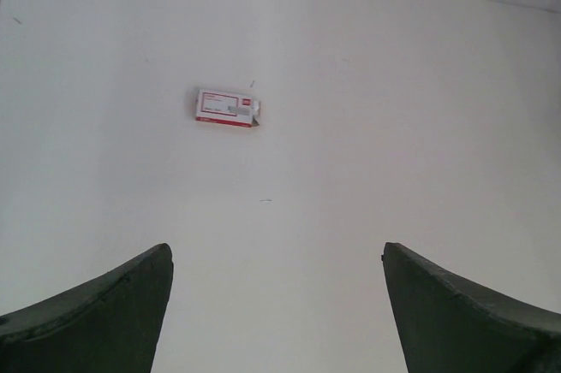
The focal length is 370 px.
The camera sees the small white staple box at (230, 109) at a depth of 17.7in.
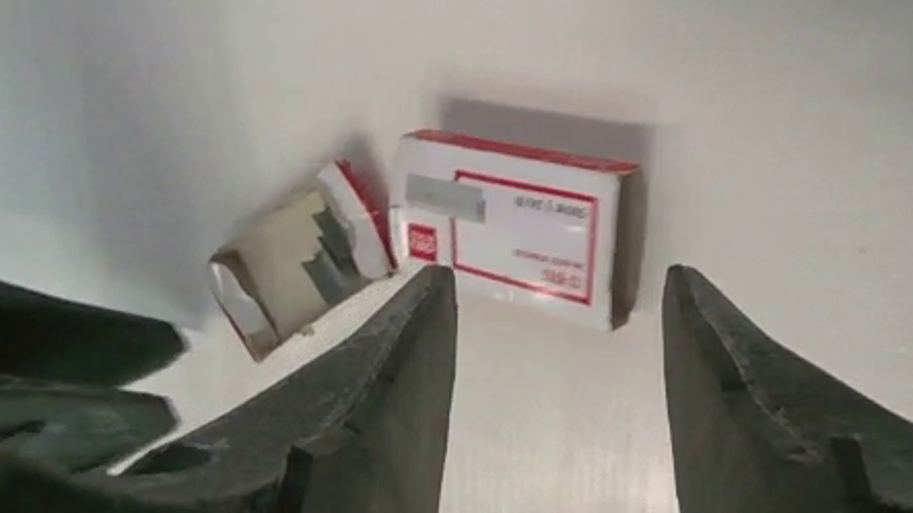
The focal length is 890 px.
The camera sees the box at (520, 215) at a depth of 8.6in.
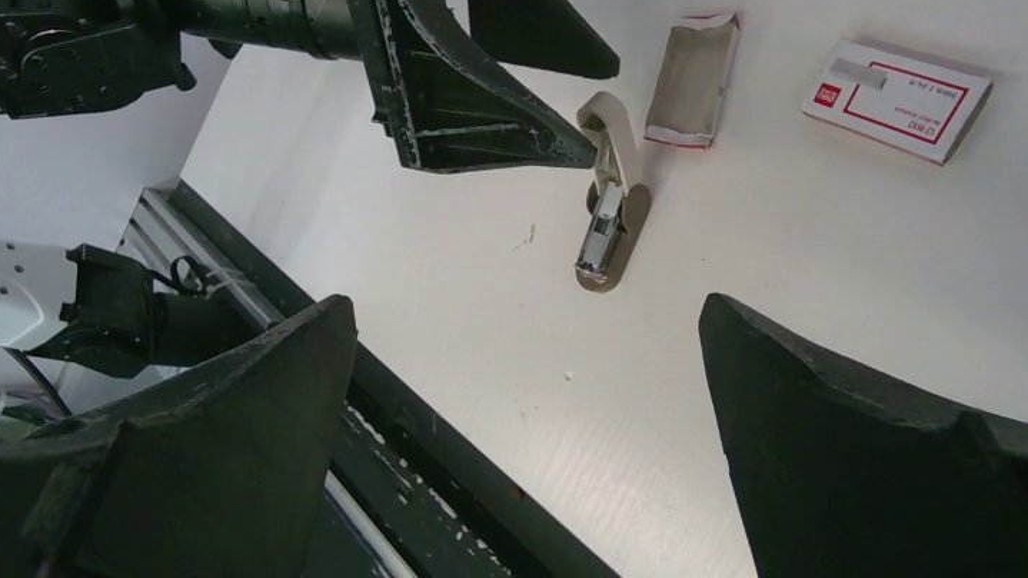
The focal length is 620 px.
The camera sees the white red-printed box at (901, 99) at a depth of 10.8in.
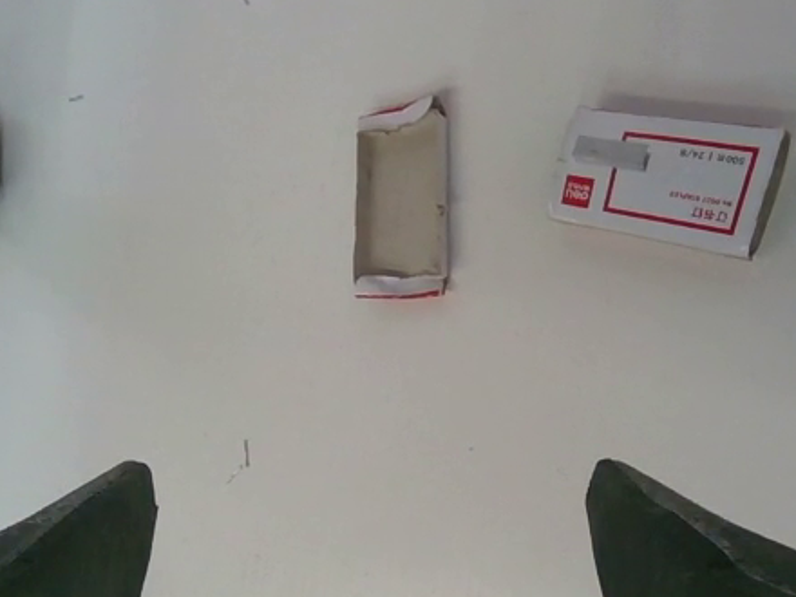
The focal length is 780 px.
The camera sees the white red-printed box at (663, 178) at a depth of 9.7in.
